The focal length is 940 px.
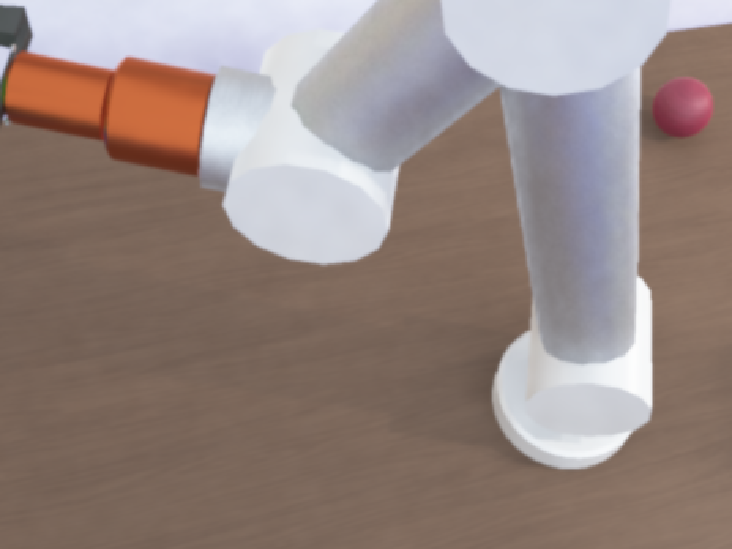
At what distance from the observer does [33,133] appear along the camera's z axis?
3.302 feet

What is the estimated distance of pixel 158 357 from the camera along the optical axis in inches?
34.48

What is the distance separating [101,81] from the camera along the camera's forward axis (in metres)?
0.595

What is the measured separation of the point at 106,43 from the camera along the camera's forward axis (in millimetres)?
1145

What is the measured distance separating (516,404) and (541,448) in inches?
1.79

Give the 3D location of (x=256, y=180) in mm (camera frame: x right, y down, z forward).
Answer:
(-64, -55, 566)

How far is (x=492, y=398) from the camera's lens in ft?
2.817

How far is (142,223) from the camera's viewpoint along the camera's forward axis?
3.128 ft

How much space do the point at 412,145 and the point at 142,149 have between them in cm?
16.9

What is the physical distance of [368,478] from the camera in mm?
821

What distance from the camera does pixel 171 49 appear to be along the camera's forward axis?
3.857 feet

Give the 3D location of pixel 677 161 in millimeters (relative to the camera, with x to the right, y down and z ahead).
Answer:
(350, -127, 1031)

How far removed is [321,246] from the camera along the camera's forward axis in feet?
2.018

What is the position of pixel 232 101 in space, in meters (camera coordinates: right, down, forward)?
(-0.080, -0.104, 0.579)
